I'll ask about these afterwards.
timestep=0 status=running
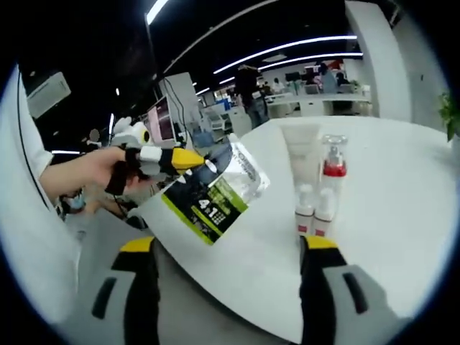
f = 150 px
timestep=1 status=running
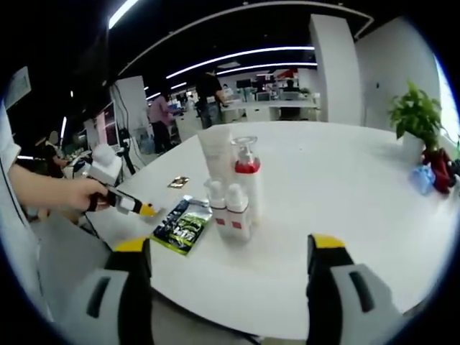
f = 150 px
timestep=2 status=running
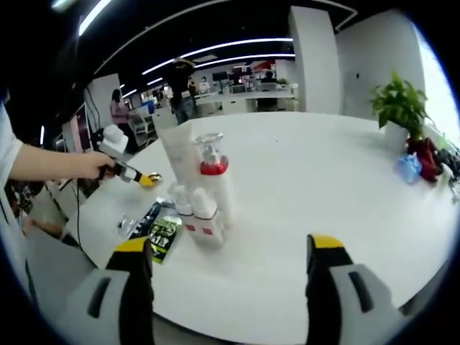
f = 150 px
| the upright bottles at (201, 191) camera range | 18.5 cm |
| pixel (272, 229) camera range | 24.5 cm |
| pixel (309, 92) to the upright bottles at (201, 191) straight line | 268.5 cm |
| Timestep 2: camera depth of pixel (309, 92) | 203.1 cm |
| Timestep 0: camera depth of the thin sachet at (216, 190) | 22.0 cm |
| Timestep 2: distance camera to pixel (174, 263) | 21.0 cm |
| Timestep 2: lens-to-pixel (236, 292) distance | 16.0 cm |
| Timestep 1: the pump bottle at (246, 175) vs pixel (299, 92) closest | the pump bottle at (246, 175) |
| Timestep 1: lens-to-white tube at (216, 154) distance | 24.3 cm |
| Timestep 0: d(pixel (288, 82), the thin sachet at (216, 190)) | 526.8 cm |
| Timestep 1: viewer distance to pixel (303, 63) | 373.1 cm |
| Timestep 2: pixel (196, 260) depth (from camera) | 21.4 cm |
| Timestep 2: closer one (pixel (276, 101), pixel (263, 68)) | pixel (276, 101) |
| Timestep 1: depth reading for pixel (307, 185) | 35.6 cm |
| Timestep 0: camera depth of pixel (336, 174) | 16.7 cm |
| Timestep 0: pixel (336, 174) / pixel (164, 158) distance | 24.4 cm |
